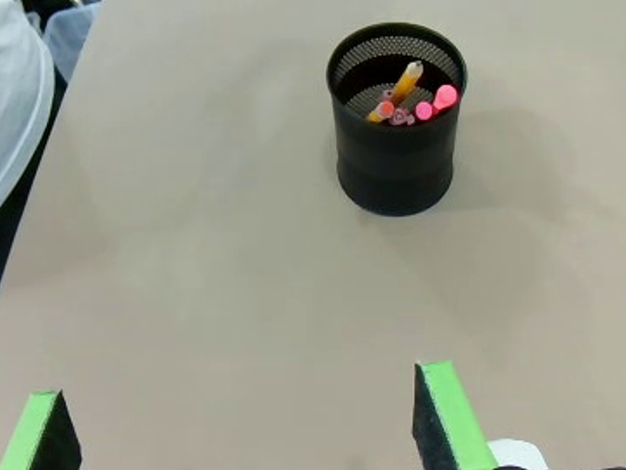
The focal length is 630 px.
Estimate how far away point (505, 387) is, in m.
0.346
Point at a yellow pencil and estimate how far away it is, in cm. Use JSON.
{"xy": [413, 73], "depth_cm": 36.6}
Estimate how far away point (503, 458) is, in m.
0.106
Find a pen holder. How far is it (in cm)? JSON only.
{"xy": [394, 169], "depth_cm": 37.0}
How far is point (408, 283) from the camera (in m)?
0.392
